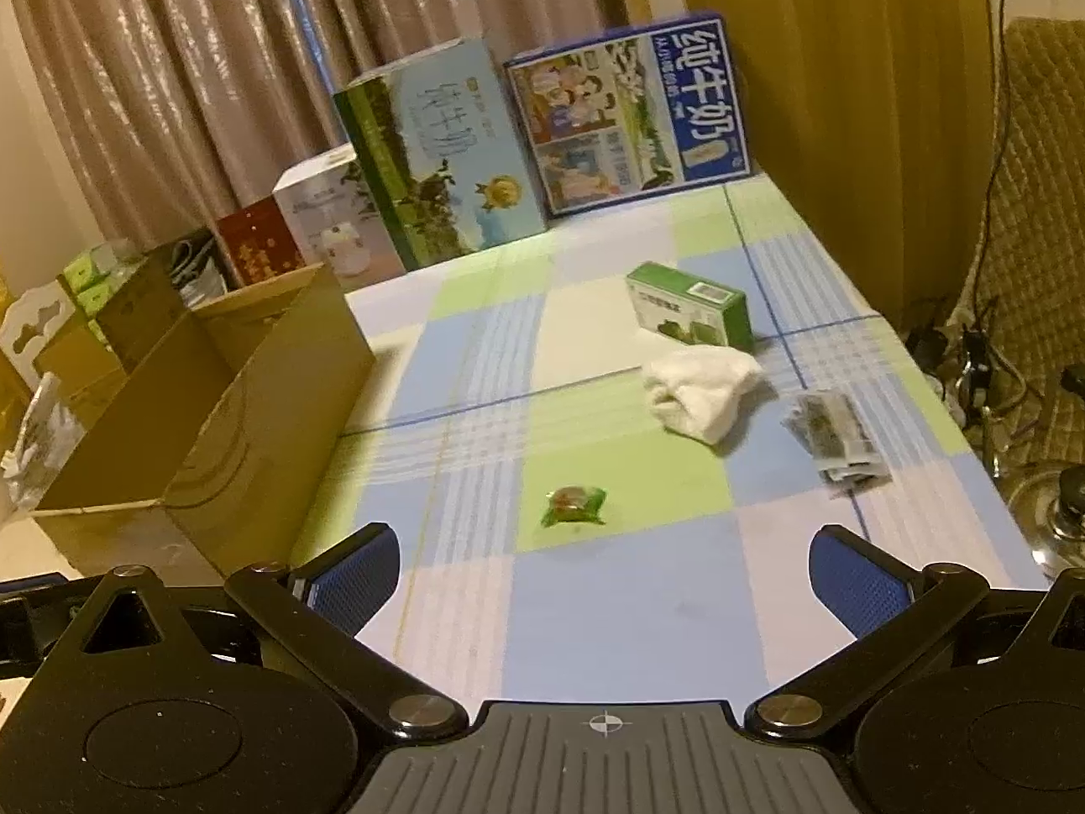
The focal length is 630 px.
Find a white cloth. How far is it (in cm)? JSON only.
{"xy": [697, 386], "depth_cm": 43.6}
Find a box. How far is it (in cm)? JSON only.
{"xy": [627, 113], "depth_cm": 75.6}
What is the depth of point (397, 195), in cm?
76.6
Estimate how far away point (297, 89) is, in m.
1.486
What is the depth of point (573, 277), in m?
0.700
